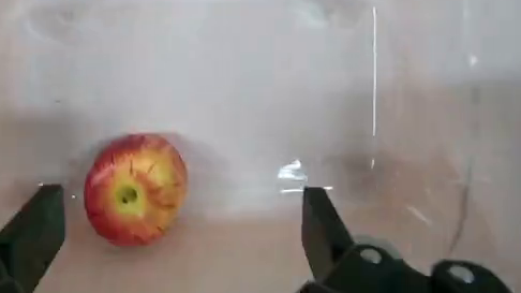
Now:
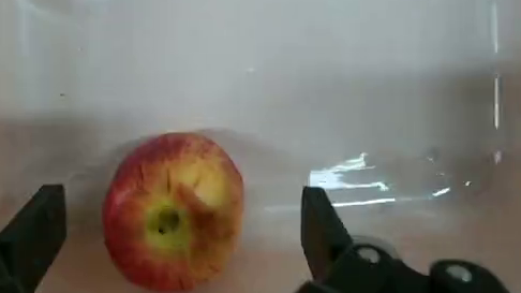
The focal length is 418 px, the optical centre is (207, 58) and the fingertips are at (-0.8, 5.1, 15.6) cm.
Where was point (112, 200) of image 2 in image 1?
[91, 179]
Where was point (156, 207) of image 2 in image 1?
[121, 185]
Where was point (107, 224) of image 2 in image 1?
[87, 196]
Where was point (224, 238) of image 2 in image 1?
[168, 208]
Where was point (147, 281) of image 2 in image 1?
[113, 236]
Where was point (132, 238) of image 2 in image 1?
[104, 206]
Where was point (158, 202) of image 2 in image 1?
[123, 181]
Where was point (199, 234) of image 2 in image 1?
[150, 204]
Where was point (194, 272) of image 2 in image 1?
[146, 230]
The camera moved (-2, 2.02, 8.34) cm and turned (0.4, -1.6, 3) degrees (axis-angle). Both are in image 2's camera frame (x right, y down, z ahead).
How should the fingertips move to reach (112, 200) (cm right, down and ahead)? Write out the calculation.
In image 1: (91, 179)
Lens distortion: small
Corrected for the turn = (91, 179) rotated by (-0.4, 1.6, -3) degrees = (110, 187)
Parallax in y = 187 - 200 = -13 px
Pixels from centre = 187 - 58 = 129 px
Depth = (focal length * move down - pixels from centre * move ahead) / parallax = (418 * 2.02 - 129 * 8.34) / (-13) = (844.36 - 1075.86) / (-13) = -231.5 / (-13) = 17.8 cm
Right of the camera = (x - centre x) * depth / focal length = (112 - 207) * 17.8 / 418 = -4.0 cm
Down from the camera = (y - centre y) * depth / focal length = (200 - 58) * 17.8 / 418 = 6.0 cm
Offset = (right, down, depth) - fingertips = (-4.0, 6.0, 17.8) - (-0.8, 5.1, 15.6) = (-3.2, 0.9, 2.2) cm
Between the fingers? no
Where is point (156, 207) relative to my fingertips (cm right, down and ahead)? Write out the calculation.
In image 1: (121, 185)
Lens distortion: small
Corrected for the turn = (121, 185) rotated by (-0.4, 1.6, -3) degrees = (140, 192)
Parallax in x = 140 - 156 = -16 px
Pixels from centre = 140 - 207 = -67 px
Depth = (focal length * move right - pixels from centre * move ahead) / parallax = (418 * (-2) - (-67) * 8.34) / (-16) = (-836 - (-558.78)) / (-16) = -277.22 / (-16) = 17.3 cm
Right of the camera = (x - centre x) * depth / focal length = (156 - 207) * 17.3 / 418 = -2.1 cm
Down from the camera = (y - centre y) * depth / focal length = (207 - 58) * 17.3 / 418 = 6.2 cm
Offset = (right, down, depth) - fingertips = (-2.1, 6.2, 17.3) - (-0.8, 5.1, 15.6) = (-1.3, 1.1, 1.7) cm
Between the fingers? no
